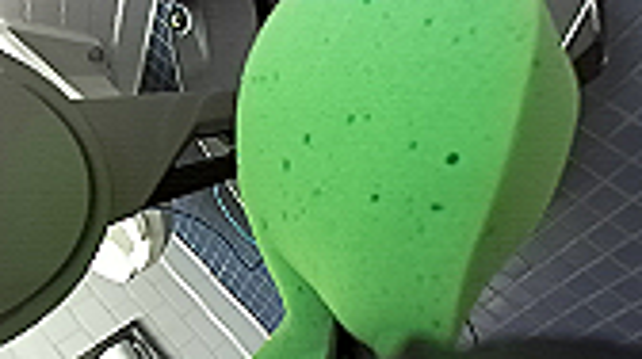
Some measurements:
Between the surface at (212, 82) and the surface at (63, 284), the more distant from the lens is the surface at (212, 82).
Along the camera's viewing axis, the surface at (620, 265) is 63.0 cm out.
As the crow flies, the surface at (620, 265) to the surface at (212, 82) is 85.3 cm.
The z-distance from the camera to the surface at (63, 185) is 14.8 cm.
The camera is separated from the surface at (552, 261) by 68.6 cm.
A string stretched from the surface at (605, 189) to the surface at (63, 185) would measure 79.3 cm.
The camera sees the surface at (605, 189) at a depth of 60.5 cm.
